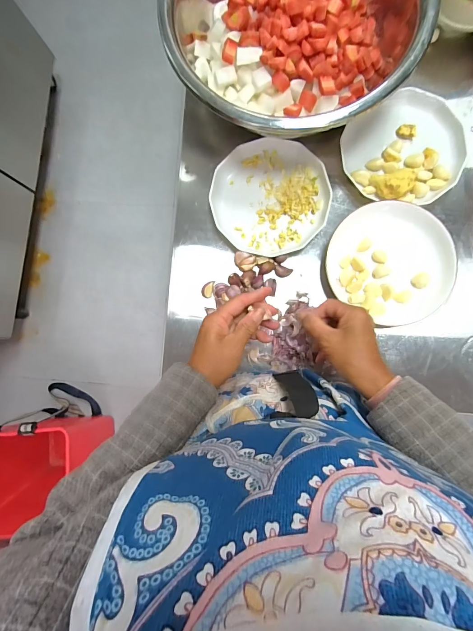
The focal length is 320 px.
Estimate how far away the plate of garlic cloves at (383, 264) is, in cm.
52.2
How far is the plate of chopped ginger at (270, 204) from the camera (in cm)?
56.1
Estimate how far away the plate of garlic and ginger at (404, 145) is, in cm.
53.7
